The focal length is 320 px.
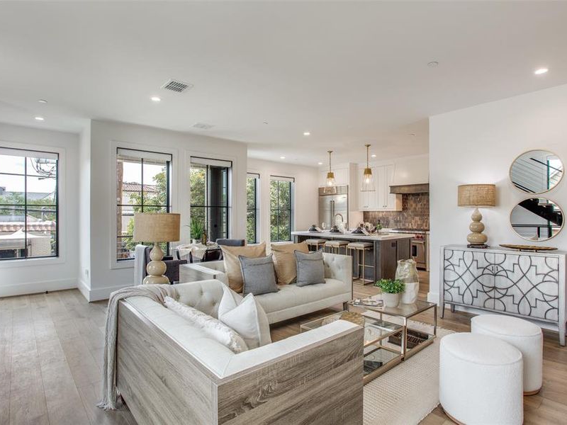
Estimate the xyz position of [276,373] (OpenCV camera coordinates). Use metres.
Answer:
(-0.03, 0.60, 1.19)

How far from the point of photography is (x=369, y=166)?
862cm

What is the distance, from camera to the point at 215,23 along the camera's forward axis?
2342 mm

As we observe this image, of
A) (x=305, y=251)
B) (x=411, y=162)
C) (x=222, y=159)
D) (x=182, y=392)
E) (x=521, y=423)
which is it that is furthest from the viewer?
(x=411, y=162)

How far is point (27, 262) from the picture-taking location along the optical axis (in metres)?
5.23

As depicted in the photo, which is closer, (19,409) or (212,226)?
(19,409)

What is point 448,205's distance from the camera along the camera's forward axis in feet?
14.5

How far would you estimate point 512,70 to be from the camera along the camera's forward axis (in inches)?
121

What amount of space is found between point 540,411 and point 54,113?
19.9 feet

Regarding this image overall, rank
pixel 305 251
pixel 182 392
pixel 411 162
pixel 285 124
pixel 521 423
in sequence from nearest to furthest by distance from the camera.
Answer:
pixel 182 392 < pixel 521 423 < pixel 305 251 < pixel 285 124 < pixel 411 162

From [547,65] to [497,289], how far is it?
2302mm

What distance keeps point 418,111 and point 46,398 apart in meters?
4.86

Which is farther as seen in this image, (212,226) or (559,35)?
(212,226)

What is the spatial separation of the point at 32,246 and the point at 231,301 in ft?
17.2

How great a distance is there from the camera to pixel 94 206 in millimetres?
4832

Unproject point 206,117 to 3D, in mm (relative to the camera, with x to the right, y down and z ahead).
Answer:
(-1114, -1383, 4666)

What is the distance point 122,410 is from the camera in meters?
2.14

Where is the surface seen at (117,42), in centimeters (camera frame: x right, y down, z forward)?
(-134, -137, 260)

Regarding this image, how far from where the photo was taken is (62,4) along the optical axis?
2.12 m

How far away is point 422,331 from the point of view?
3.37 meters

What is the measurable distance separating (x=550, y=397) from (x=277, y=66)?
3379 millimetres

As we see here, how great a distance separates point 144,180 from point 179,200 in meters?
0.66

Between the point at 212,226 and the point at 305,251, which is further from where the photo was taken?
the point at 212,226
